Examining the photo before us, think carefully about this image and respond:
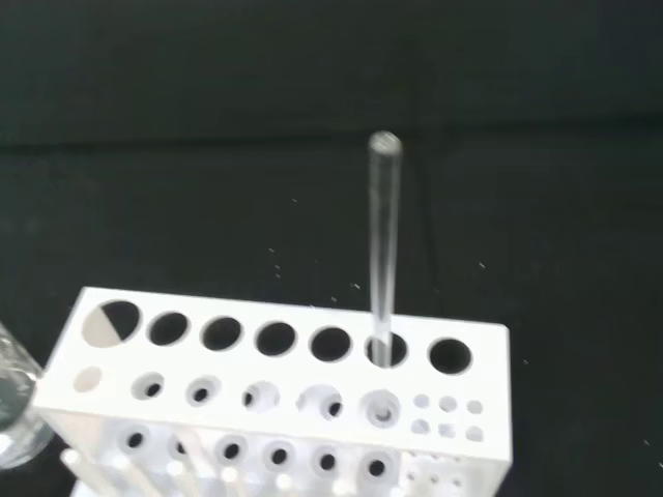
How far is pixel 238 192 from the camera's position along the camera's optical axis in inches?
19.96

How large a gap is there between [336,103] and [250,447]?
12.61 inches

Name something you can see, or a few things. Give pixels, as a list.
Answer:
- thin clear glass rod (383, 249)

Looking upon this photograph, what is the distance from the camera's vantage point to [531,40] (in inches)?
24.11

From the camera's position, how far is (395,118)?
55.3 centimetres

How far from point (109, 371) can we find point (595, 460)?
27.3 centimetres

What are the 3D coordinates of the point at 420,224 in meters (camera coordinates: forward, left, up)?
(0.480, -0.065, 0.019)

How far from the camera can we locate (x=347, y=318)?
0.328 metres

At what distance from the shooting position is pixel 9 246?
1.580ft

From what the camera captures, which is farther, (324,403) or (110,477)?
(110,477)

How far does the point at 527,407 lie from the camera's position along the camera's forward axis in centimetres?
38.8

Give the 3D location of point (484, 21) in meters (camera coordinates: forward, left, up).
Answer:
(0.636, -0.149, 0.228)

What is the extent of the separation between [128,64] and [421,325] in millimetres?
436

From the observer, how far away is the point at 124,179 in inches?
20.49

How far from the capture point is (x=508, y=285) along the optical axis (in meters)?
0.443

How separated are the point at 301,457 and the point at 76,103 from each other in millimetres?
396

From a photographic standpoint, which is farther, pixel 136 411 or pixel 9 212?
pixel 9 212

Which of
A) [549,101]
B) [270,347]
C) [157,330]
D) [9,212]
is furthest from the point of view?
[549,101]
